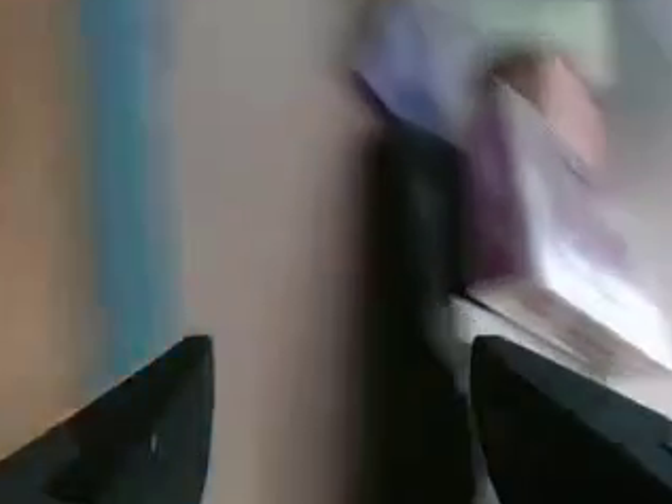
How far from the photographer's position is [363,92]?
20.4cm

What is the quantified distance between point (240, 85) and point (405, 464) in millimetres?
113

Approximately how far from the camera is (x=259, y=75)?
0.564 ft

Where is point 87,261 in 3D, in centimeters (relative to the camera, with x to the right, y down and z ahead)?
(-4.8, 0.2, 12.9)

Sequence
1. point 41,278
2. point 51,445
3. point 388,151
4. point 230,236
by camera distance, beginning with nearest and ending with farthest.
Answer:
point 51,445 < point 41,278 < point 230,236 < point 388,151

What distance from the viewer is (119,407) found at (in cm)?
7.6

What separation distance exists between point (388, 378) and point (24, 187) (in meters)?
0.11

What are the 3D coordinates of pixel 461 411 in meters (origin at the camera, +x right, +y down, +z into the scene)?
(0.039, 0.050, 0.219)

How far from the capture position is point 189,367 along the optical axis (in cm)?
8.9

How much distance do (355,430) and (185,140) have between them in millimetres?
87

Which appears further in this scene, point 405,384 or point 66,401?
point 405,384

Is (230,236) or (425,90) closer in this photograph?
(230,236)

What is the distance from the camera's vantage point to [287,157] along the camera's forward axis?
175mm

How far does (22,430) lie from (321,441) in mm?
77

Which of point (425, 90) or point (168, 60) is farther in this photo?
point (425, 90)

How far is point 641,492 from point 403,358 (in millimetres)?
135

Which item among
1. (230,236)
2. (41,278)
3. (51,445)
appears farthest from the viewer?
(230,236)

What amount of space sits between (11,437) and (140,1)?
0.09 m

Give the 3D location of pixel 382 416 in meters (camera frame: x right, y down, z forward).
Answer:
(0.012, 0.045, 0.190)

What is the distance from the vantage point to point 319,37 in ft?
0.63

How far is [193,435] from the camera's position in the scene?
0.288 ft

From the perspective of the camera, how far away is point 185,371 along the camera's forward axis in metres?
0.09

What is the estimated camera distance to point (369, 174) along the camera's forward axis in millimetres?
201
